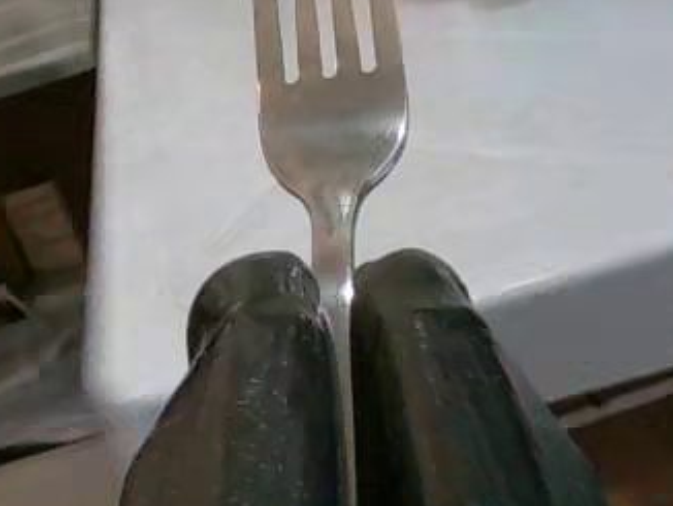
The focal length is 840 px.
The camera sees the silver fork at (333, 131) at a depth of 12.3cm.
Between the surface at (574, 263) and the surface at (67, 83), the one that comes first in depth is the surface at (574, 263).
The surface at (351, 48) is at a depth of 13.0cm.
The distance between the camera and the surface at (438, 213) comes out to 25.0cm.
Seen from the camera, of the surface at (605, 155) and the surface at (345, 174) the further one is the surface at (605, 155).
The Euclidean distance from the surface at (345, 174) to the silver fork at (333, 131) measures 0.8cm.
